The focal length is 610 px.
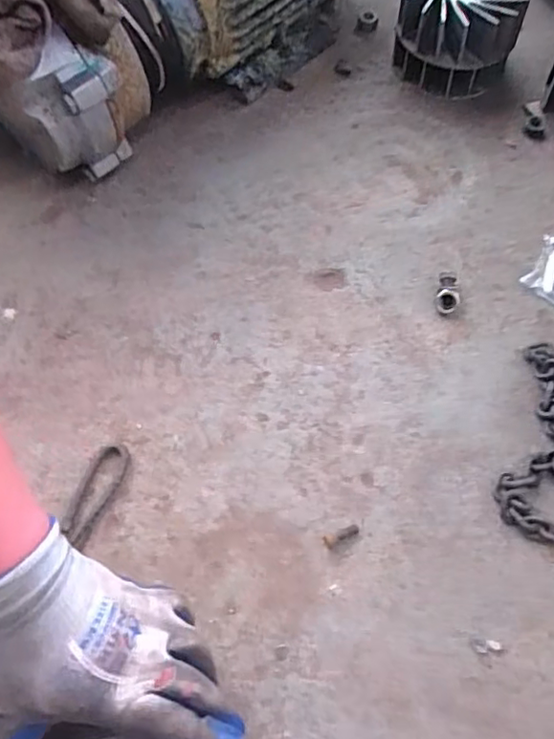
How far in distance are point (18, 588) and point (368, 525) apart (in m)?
0.272

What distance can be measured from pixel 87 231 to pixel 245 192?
17.7 centimetres

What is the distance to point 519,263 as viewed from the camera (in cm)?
63.1

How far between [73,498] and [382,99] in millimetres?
578

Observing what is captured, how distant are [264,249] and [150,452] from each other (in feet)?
0.808

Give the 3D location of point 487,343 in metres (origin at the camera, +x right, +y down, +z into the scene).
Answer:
(0.204, -0.025, 0.584)

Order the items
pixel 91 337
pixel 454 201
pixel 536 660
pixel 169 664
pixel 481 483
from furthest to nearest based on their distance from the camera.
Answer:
pixel 454 201
pixel 91 337
pixel 481 483
pixel 536 660
pixel 169 664

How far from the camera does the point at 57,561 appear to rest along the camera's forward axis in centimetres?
38.9

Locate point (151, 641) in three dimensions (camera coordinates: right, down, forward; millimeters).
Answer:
(-82, 178, 403)

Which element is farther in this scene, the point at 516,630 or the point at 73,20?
the point at 73,20

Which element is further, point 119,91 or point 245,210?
point 245,210

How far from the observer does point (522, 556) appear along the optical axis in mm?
492

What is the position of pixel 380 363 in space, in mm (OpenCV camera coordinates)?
(99, -6, 581)

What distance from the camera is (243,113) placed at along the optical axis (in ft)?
2.414

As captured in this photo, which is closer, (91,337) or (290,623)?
(290,623)

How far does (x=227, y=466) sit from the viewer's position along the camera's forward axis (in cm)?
53.8

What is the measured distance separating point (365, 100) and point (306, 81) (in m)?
0.080

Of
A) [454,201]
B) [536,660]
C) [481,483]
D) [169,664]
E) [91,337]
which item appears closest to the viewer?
[169,664]

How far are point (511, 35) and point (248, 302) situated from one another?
1.412 ft

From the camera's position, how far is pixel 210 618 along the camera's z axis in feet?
1.588

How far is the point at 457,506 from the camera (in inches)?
20.24

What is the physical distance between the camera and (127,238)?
661 millimetres

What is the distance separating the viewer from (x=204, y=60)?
665 millimetres
